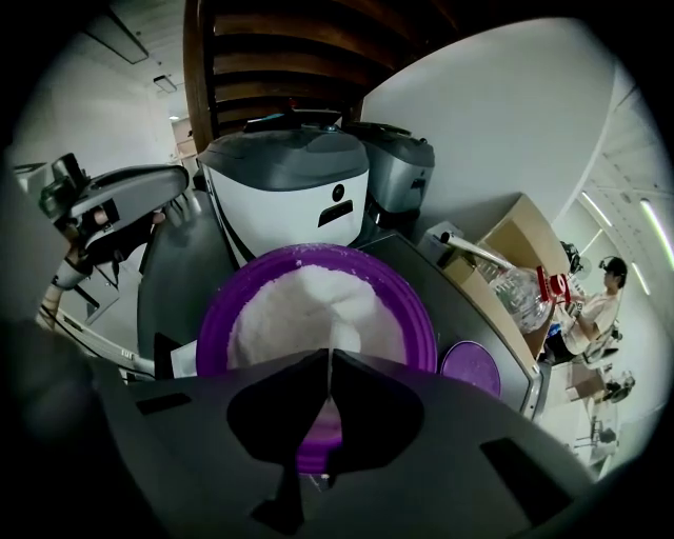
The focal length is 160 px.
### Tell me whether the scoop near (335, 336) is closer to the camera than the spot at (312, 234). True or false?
True

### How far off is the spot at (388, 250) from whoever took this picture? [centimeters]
I'd estimate 40.8 centimeters.

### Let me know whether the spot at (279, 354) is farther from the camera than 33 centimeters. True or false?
False

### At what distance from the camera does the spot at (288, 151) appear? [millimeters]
291 millimeters, roughly.

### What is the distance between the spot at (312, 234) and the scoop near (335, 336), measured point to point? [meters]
Close to 0.391 meters.

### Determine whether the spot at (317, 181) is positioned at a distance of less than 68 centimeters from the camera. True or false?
True

